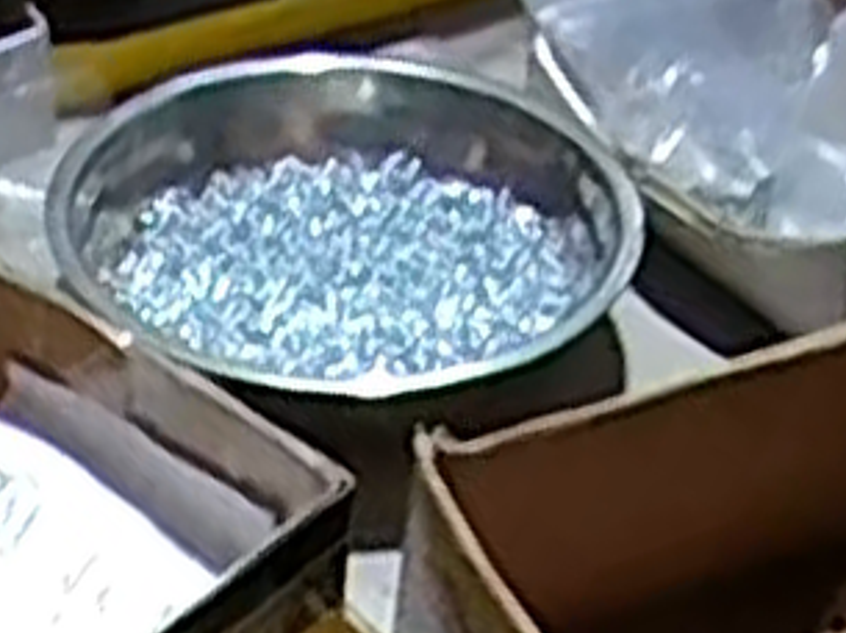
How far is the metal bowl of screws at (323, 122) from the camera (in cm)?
88.0
